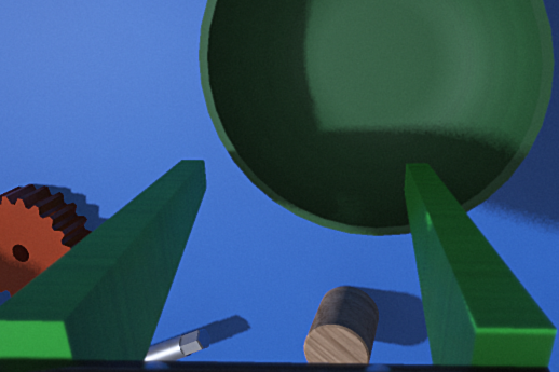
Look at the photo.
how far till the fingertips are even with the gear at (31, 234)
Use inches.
1.5 in
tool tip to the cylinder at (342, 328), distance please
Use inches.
2.5 in
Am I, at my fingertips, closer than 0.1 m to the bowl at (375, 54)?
yes
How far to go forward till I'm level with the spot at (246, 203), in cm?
3.4 cm
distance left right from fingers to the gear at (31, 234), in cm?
left 12.3 cm
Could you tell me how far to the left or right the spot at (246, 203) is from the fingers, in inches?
left 1.1 in
